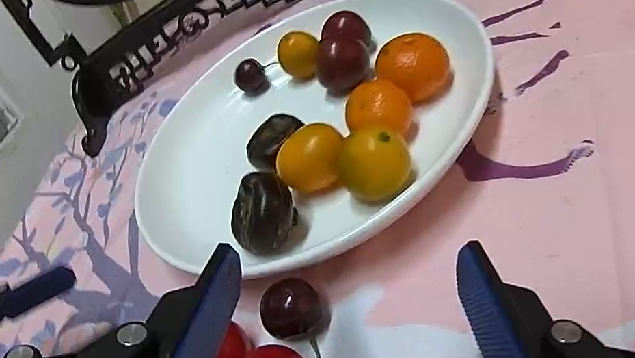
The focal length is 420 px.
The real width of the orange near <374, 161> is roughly 3.5 cm.
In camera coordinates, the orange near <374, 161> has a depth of 19.1 cm.
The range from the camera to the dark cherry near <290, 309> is 17.0 cm.
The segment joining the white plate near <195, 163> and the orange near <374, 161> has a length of 17.4 cm.
